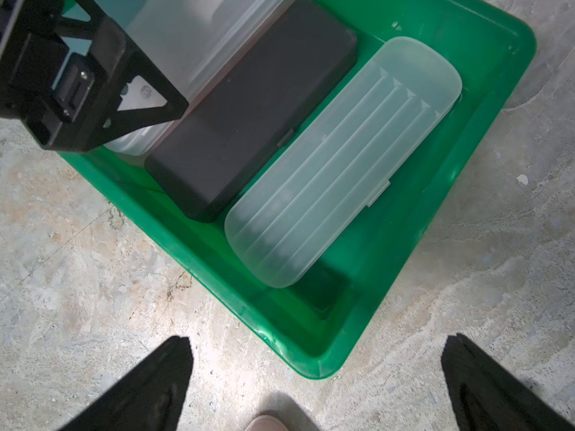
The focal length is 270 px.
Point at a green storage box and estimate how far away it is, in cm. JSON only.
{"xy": [493, 46], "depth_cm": 18.6}
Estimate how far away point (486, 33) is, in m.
0.183
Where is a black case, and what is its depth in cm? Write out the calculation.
Pixel: (254, 120)
Edge pixels: (170, 197), (340, 21)
Size in the image = √((340 − 170)² + (197 − 21)²) = 245 px
Real size ≈ 19.8 cm
Distance = focal length × real size ÷ size in the image = 270 × 19.8 ÷ 245 = 21.8 cm
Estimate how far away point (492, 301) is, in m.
0.201
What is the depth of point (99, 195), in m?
0.244
